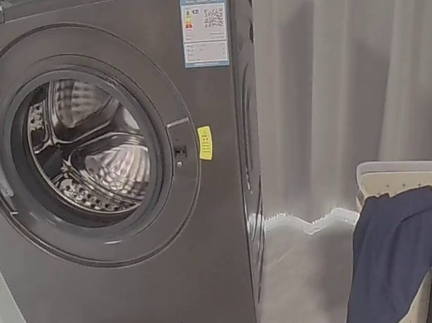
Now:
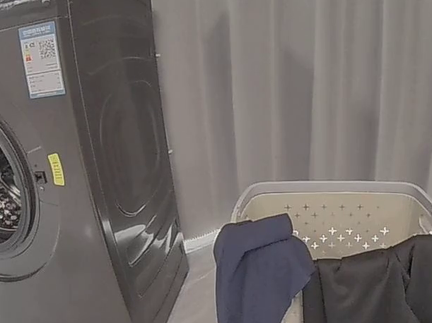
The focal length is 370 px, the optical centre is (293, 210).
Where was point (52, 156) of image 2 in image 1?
[202, 129]
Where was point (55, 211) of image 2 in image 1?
[192, 188]
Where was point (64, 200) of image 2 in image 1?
[207, 175]
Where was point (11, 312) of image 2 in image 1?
[108, 300]
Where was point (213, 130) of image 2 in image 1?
[284, 116]
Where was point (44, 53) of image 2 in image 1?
[209, 21]
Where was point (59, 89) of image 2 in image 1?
[222, 59]
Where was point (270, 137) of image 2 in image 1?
[338, 124]
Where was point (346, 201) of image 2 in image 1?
out of view
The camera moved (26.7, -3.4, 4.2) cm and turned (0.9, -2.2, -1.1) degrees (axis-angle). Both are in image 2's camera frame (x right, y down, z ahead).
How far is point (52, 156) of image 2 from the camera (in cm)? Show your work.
Same point in image 1: (202, 129)
Lens distortion: too large to triangulate
Depth by eye: about 52.3 cm
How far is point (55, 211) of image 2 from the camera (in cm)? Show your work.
Same point in image 1: (192, 188)
Lens distortion: too large to triangulate
Depth by eye: about 57.4 cm
